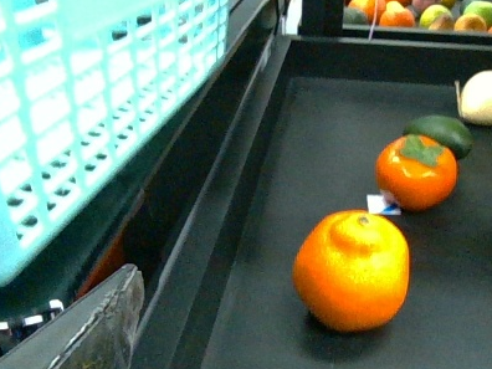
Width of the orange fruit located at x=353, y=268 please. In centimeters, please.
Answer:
About 9.6 cm.
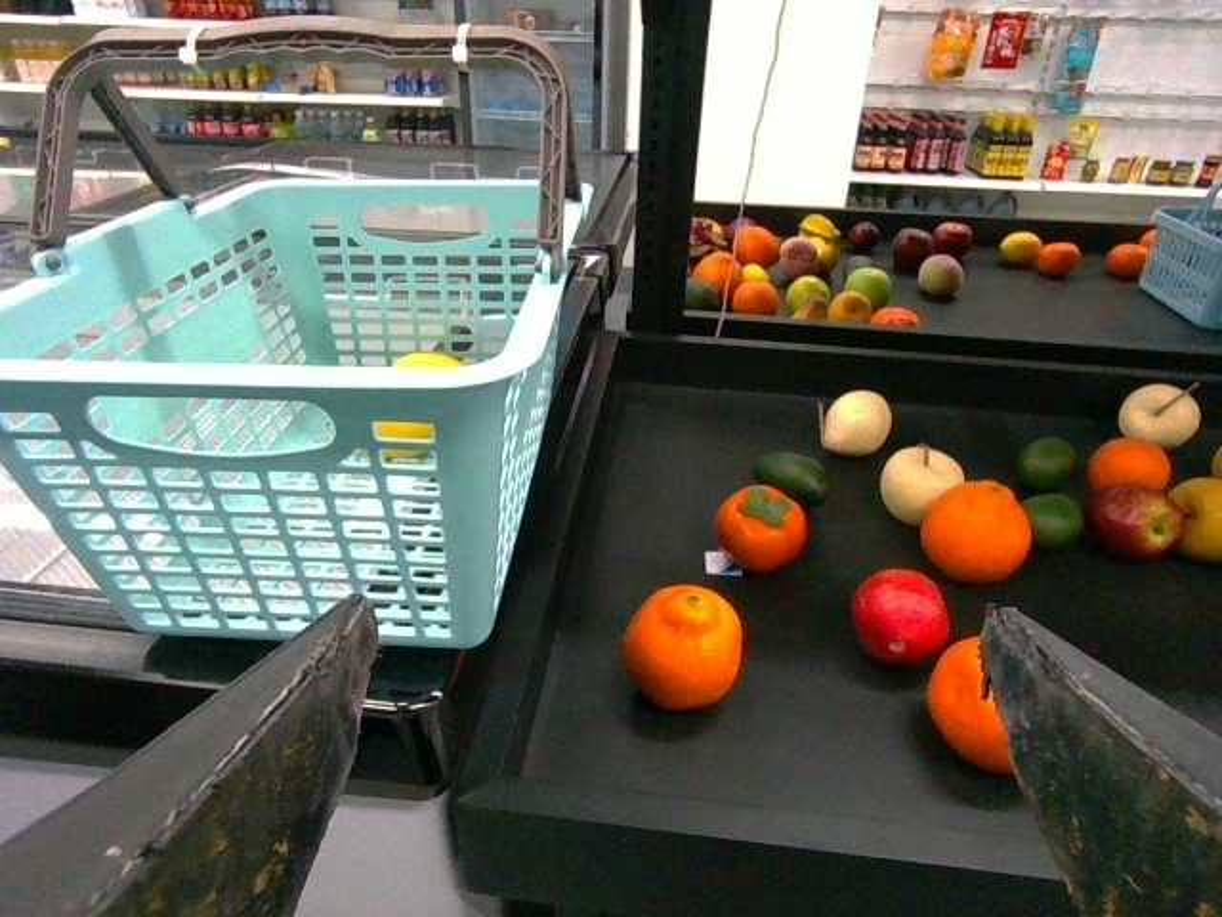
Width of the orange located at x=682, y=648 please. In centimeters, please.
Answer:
About 8.9 cm.
